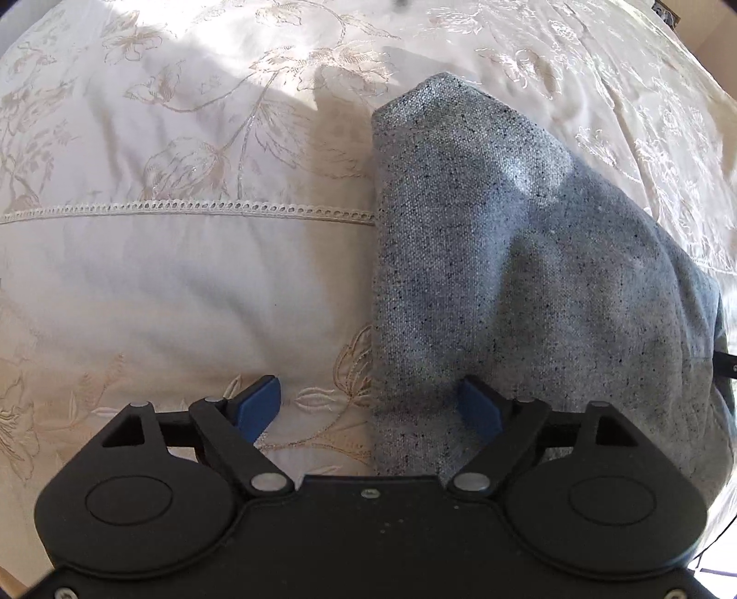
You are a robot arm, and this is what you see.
I'd like the distance from the camera to the point at x=413, y=453.
Options: 13.5 centimetres | 28.7 centimetres
13.5 centimetres
I'd like the distance from the camera to the grey-blue speckled pants at pixel x=515, y=277.
Options: 28.0 centimetres | 88.5 centimetres | 49.8 centimetres | 15.7 centimetres
15.7 centimetres
I'd like the distance from the camera to the cream embroidered bedspread at pixel x=184, y=277.
Options: 8.2 centimetres | 15.2 centimetres
15.2 centimetres
I'd like the distance from the camera to the point at x=411, y=227.
Options: 14.5 centimetres | 4.3 centimetres | 9.7 centimetres | 6.5 centimetres
14.5 centimetres
I'd like the distance from the camera to the point at x=256, y=118.
Options: 17.4 centimetres | 9.8 centimetres
17.4 centimetres
I'd like the distance from the camera to the point at x=319, y=46.
Options: 11.2 centimetres | 20.7 centimetres | 6.1 centimetres | 38.1 centimetres
20.7 centimetres
